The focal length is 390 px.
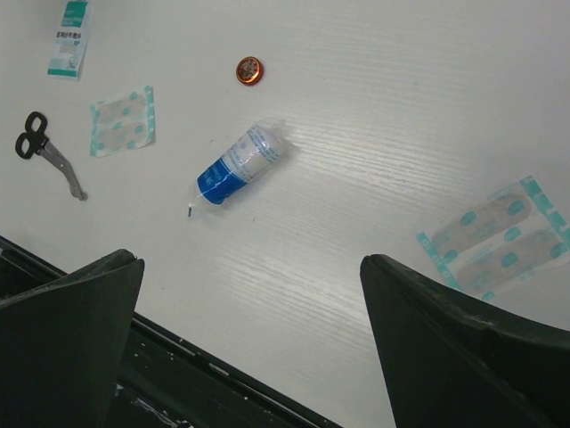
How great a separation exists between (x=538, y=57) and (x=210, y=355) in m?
0.362

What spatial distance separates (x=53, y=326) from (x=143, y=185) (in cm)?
33.6

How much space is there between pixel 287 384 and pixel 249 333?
54mm

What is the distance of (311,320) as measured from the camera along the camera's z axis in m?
0.333

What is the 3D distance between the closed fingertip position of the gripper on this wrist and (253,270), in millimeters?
208

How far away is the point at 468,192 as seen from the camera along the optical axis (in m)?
0.297

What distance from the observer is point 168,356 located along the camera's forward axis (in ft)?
1.243

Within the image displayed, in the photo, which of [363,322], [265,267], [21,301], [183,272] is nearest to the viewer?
[21,301]

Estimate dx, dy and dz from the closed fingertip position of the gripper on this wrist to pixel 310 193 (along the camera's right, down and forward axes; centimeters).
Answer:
(3.5, -3.6, 18.9)

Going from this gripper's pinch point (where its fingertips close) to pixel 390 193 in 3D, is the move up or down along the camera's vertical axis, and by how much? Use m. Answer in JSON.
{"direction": "up", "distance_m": 0.034}

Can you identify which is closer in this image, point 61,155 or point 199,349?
point 199,349

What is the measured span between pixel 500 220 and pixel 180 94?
0.310m

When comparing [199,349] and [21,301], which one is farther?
[199,349]

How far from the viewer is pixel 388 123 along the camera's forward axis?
319 mm

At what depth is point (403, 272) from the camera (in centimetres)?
12.0

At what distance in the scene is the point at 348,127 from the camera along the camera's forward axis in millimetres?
329

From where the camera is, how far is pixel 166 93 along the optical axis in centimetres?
39.5

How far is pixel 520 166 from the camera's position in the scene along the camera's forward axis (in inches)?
11.27

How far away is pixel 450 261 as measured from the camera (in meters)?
0.299

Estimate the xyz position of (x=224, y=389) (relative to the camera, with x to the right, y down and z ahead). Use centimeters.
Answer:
(-5.7, 16.4, 35.7)

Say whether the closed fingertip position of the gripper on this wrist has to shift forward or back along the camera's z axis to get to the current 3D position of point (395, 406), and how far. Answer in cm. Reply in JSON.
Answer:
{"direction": "back", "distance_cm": 3.1}

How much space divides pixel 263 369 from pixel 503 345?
1.005 feet

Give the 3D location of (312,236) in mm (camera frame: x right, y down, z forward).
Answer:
(23, 20, 336)

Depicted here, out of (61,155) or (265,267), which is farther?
(61,155)

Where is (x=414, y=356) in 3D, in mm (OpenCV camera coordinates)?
(34, 38, 104)

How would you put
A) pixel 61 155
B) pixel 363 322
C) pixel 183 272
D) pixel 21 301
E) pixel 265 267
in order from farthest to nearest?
pixel 61 155
pixel 183 272
pixel 265 267
pixel 363 322
pixel 21 301

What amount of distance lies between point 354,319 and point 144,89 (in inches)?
12.44
